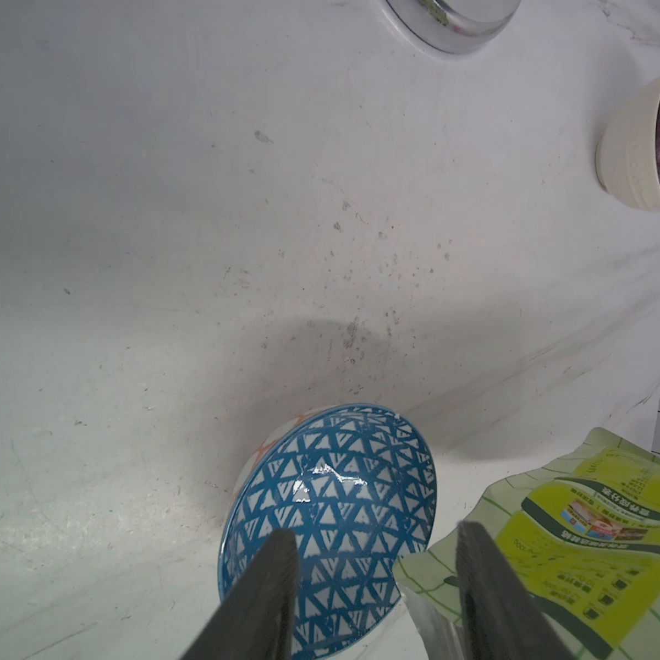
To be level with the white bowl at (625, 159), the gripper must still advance 30.2 cm.
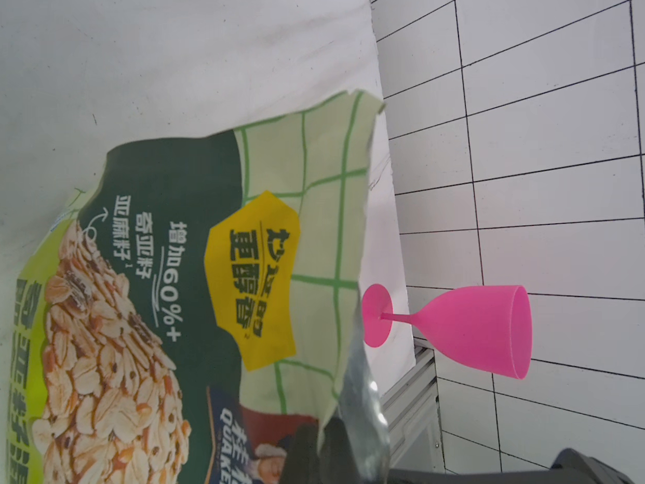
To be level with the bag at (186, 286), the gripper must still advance 3.1 cm.
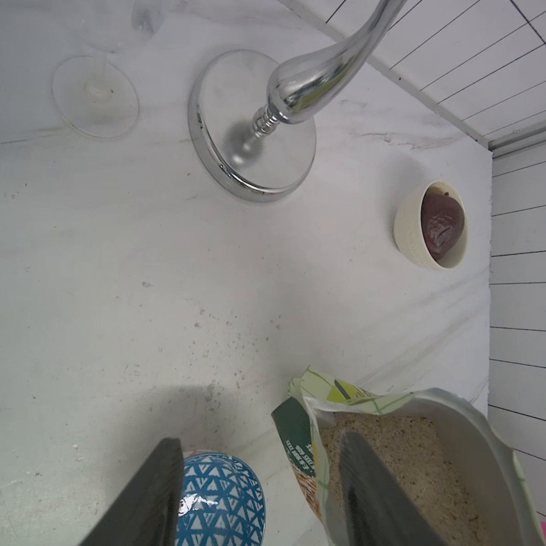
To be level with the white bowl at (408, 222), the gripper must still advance 31.1 cm.
